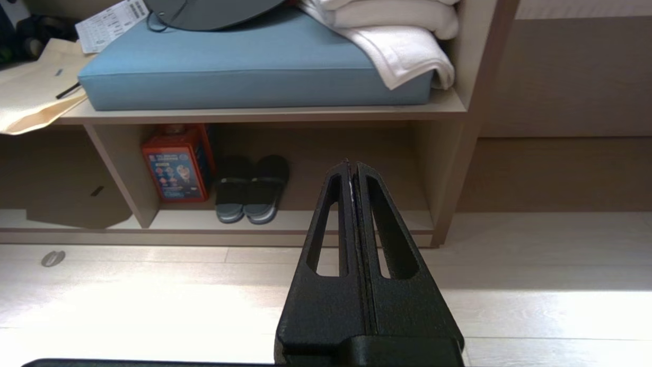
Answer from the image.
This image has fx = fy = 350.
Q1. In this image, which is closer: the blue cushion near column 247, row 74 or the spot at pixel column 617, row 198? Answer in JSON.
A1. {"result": "blue cushion near column 247, row 74"}

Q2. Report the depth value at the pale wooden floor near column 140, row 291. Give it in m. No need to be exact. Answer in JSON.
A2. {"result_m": 0.88}

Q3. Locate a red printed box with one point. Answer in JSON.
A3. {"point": [177, 164]}

